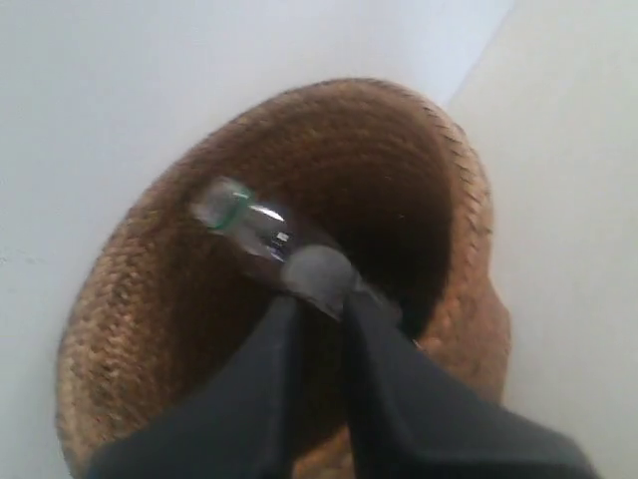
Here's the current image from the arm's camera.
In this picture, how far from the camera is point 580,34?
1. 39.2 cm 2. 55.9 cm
2. 55.9 cm
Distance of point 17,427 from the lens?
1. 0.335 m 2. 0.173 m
1. 0.335 m
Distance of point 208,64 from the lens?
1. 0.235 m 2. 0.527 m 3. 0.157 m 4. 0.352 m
4. 0.352 m
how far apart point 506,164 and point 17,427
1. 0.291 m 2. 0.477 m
2. 0.477 m
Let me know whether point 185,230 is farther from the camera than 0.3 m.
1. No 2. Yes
2. Yes
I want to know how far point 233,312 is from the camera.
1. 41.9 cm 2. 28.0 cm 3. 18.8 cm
1. 41.9 cm
